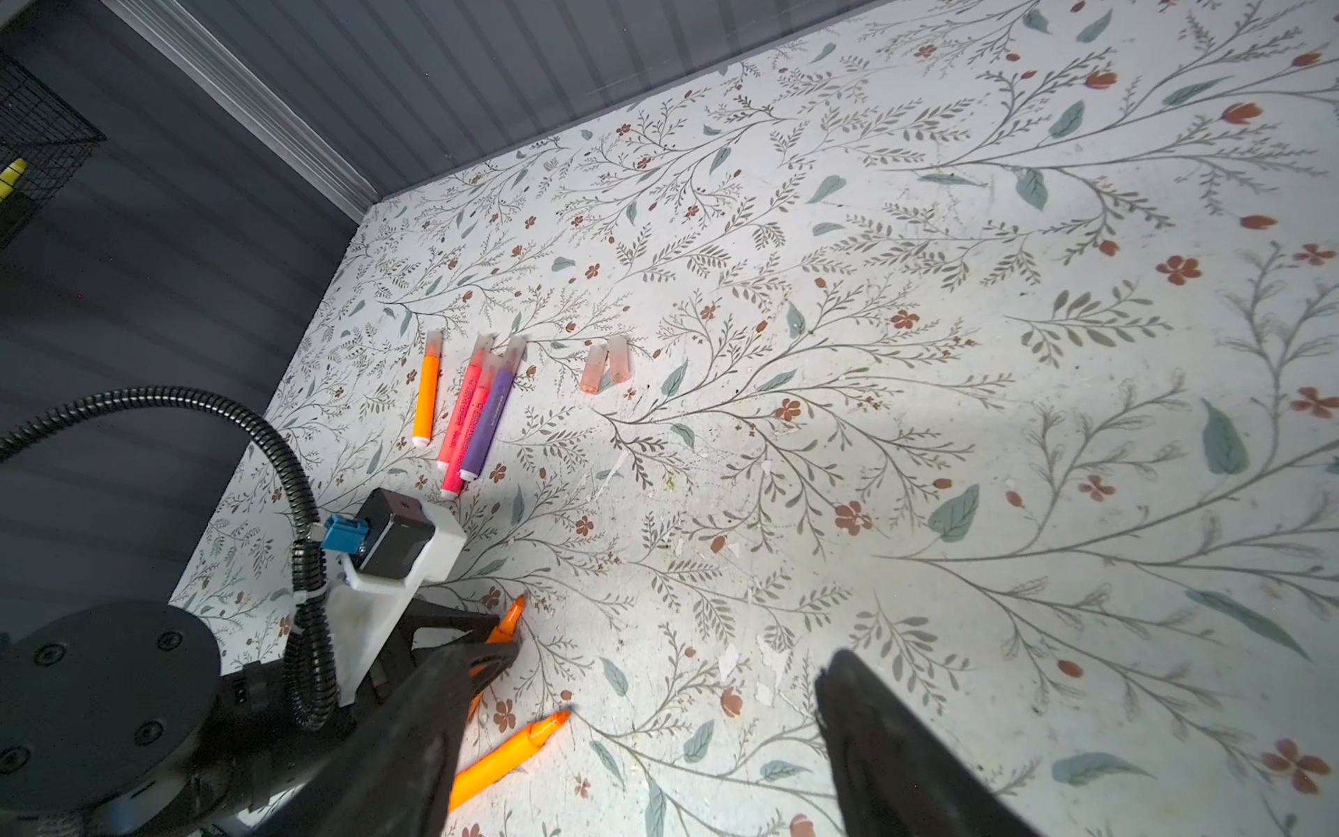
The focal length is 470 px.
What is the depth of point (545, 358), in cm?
43.7
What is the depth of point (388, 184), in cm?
80.1
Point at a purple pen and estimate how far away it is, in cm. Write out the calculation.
Position in the image: (471, 466)
Edges: (467, 480), (518, 336)
Span in the image = sqrt((518 - 467)^2 + (480 - 336)^2) = 153 px
True span ≈ 13.5 cm
Depth = focal length * true span / span in the image = 470 * 13.5 / 153 = 41.5 cm
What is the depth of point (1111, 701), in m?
0.194
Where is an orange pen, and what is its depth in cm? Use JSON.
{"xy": [523, 745], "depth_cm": 28.3}
